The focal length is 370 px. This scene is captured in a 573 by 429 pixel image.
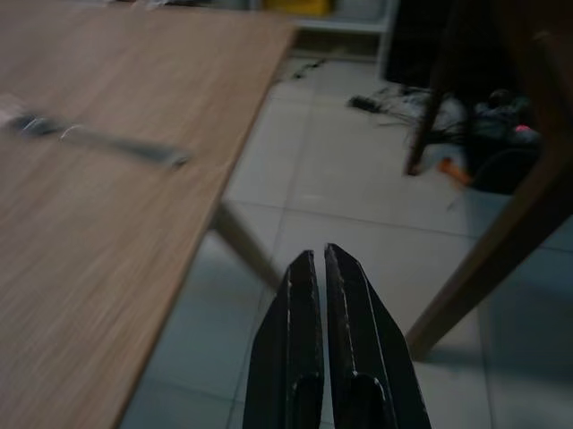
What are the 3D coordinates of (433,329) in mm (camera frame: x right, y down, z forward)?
(262, 205, 683)

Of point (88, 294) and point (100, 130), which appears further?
point (100, 130)

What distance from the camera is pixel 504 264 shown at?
464 millimetres

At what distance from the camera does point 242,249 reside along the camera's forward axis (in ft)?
2.145

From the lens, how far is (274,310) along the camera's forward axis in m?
0.084

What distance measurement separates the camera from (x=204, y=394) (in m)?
0.835

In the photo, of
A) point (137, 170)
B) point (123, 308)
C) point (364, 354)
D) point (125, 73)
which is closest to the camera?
point (364, 354)

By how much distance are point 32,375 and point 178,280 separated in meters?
0.082

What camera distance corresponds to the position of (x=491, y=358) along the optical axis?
86.5 cm

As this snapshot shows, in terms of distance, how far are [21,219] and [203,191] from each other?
0.122 meters

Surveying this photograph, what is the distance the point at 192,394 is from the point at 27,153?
0.710 m

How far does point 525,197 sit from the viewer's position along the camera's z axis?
39.1cm

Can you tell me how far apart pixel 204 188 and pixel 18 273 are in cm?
12.1

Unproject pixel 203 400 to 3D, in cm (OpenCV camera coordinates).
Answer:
(-19.7, 40.9, 82.7)

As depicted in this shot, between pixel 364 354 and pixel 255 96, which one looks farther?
pixel 255 96

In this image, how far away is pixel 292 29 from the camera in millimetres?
391

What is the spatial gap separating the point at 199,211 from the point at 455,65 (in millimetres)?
831

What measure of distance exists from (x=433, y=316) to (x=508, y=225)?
0.917 ft

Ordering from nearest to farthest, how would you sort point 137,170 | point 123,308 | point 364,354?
point 364,354 → point 123,308 → point 137,170

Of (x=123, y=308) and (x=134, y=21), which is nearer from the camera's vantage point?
(x=123, y=308)

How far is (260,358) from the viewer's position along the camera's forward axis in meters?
0.075

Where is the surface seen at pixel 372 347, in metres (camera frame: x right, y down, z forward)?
(0.015, 0.025, 0.071)

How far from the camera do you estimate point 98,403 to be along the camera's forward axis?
0.573 feet
